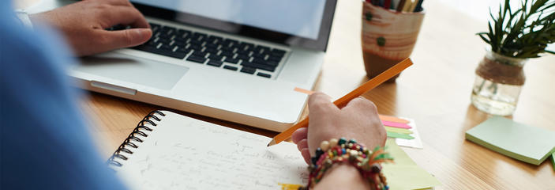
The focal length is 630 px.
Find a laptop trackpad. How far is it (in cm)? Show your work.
Position in the image: (133, 70)
Edge pixels: (74, 66), (181, 76)
Apparent span = sqrt((181 - 74)^2 + (76 - 66)^2) = 107 px
Actual span ≈ 12.6 cm
Depth = focal length * actual span / apparent span = 630 * 12.6 / 107 = 74.2 cm
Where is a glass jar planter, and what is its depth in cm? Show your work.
Position in the image: (498, 84)
Edge pixels: (489, 113), (506, 56)
Apparent span = sqrt((506 - 489)^2 + (113 - 56)^2) = 59 px
Actual span ≈ 7.1 cm
Depth = focal length * actual span / apparent span = 630 * 7.1 / 59 = 75.8 cm
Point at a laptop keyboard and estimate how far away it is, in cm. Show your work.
Position in the image: (212, 50)
Edge pixels: (133, 47), (279, 62)
Apparent span = sqrt((279 - 133)^2 + (62 - 47)^2) = 147 px
Actual span ≈ 18.4 cm
Depth = focal length * actual span / apparent span = 630 * 18.4 / 147 = 78.9 cm
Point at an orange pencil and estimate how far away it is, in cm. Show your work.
Position in the image: (348, 97)
Edge pixels: (268, 145), (411, 61)
Apparent span = sqrt((411 - 268)^2 + (145 - 61)^2) = 166 px
Actual span ≈ 16.4 cm
Depth = focal length * actual span / apparent span = 630 * 16.4 / 166 = 62.2 cm
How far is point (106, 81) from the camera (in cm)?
70.9
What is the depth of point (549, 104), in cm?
83.4
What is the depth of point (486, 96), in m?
0.781
